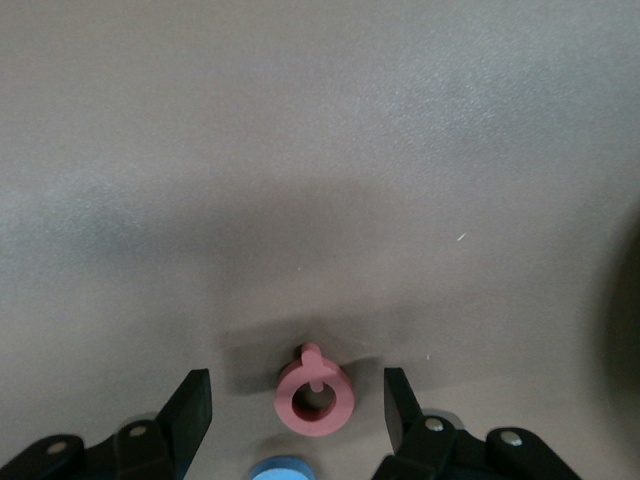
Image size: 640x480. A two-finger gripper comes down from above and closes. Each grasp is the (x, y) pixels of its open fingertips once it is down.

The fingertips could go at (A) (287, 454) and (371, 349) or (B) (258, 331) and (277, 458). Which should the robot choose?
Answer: A

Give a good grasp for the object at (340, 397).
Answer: [[250, 391], [379, 395]]

